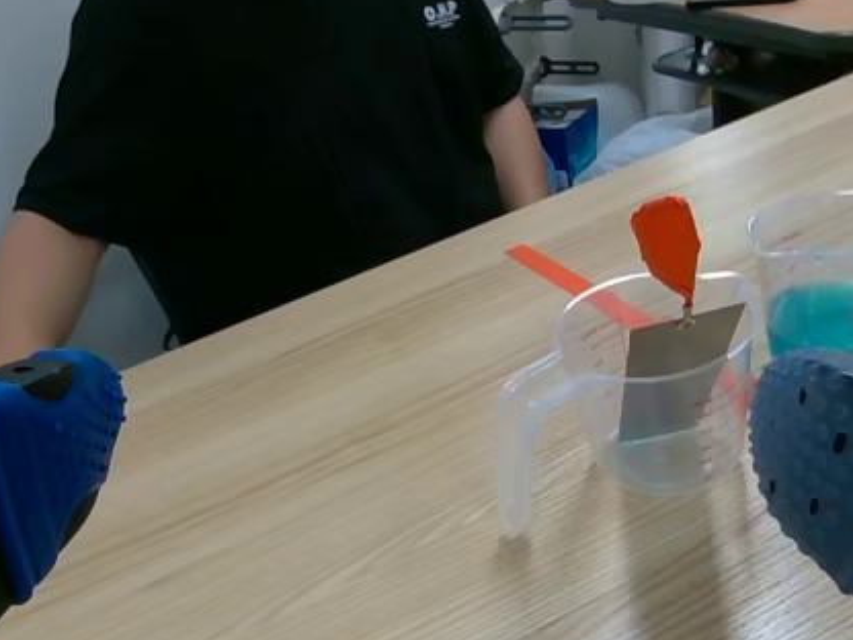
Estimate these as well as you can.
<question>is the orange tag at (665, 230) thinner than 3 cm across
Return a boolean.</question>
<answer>True</answer>
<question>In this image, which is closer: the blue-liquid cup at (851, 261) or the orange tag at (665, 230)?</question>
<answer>orange tag</answer>
